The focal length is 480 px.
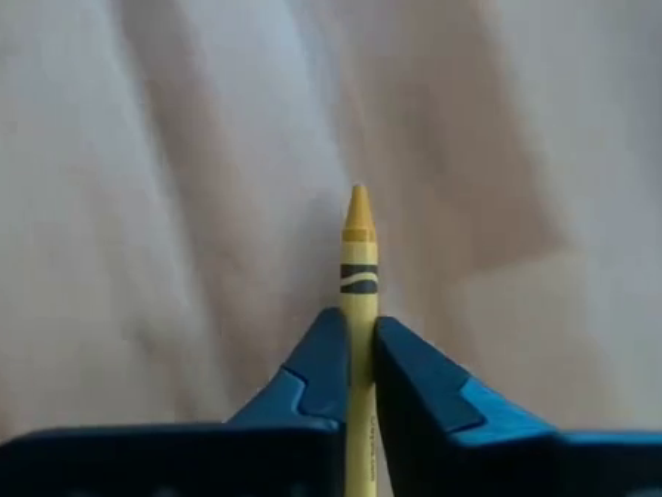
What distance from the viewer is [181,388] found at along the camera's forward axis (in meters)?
0.12

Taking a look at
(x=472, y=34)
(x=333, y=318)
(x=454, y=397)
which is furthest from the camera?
(x=472, y=34)

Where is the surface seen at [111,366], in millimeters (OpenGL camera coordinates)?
(-55, -29, -118)

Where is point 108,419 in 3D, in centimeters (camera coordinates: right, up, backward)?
(-5.5, -4.2, -11.7)

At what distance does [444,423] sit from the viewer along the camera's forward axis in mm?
62

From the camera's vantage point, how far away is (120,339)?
11.8 cm

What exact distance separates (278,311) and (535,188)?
0.07m

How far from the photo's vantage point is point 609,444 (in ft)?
0.12

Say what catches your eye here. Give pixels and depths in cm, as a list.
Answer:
- single yellow crayon [356,333]: 9.7 cm

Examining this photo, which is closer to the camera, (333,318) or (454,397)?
(454,397)

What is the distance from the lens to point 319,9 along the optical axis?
0.12 m

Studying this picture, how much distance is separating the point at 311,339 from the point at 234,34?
8.1 centimetres

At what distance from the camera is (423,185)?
0.12m

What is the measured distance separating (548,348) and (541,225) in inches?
1.18

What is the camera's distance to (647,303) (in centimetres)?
11.7

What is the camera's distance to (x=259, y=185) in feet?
0.39

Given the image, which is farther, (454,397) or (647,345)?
(647,345)

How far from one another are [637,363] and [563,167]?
0.167 ft
